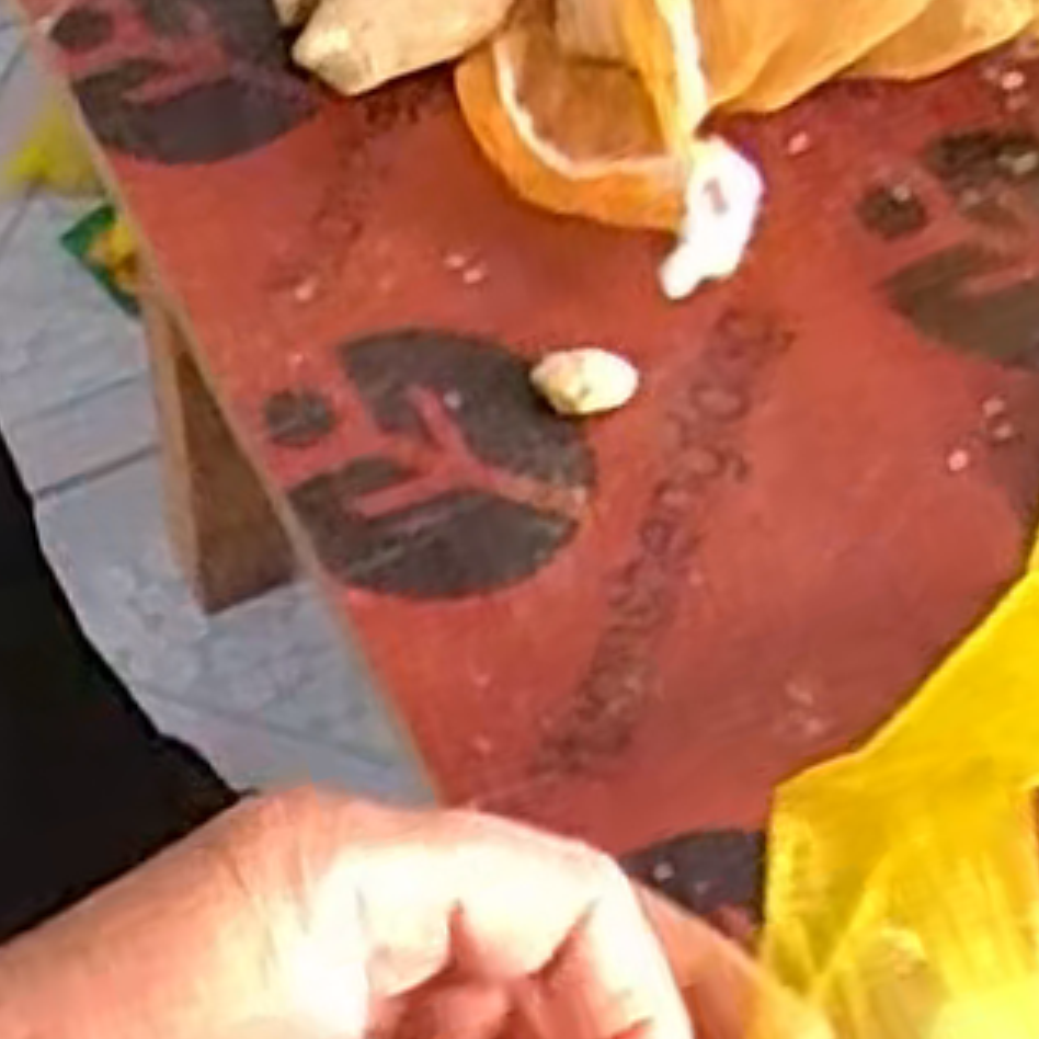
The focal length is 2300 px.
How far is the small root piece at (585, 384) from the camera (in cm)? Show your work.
Endpoints: (532, 389), (639, 376)
Physical size ≈ 2.3 cm
Size in the image = √((639 - 532)² + (389 - 376)²) = 108 px
Distance = focal length · physical size / size in the image = 2300 · 2.3 / 108 = 49.0 cm
